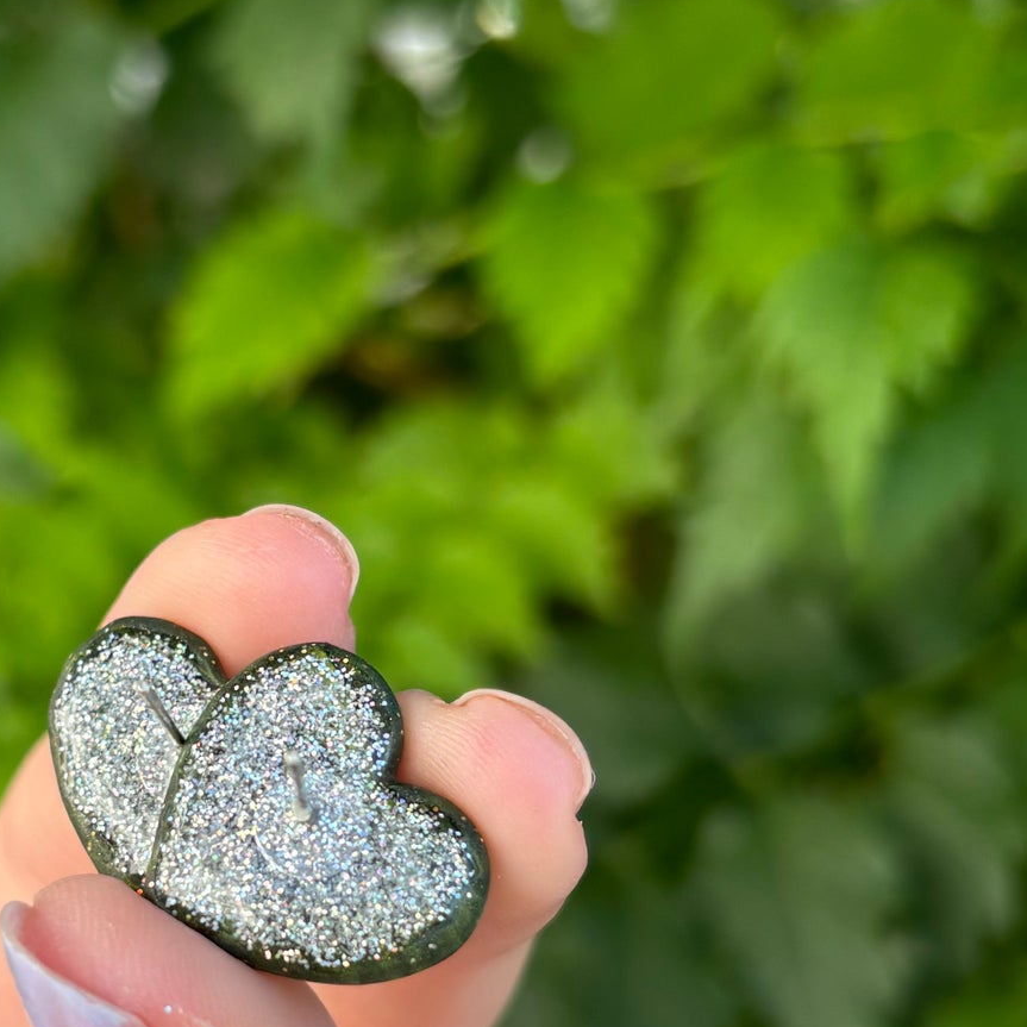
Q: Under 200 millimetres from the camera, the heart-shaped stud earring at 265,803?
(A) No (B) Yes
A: B
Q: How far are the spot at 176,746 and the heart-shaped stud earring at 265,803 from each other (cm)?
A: 0.8 centimetres
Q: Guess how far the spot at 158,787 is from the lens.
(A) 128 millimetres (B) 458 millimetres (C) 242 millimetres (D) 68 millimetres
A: A
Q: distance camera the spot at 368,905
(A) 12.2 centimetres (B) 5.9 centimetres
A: A
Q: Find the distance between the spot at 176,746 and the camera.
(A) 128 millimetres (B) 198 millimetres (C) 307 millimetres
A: A
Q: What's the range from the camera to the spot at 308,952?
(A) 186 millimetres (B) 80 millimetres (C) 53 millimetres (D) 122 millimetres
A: D
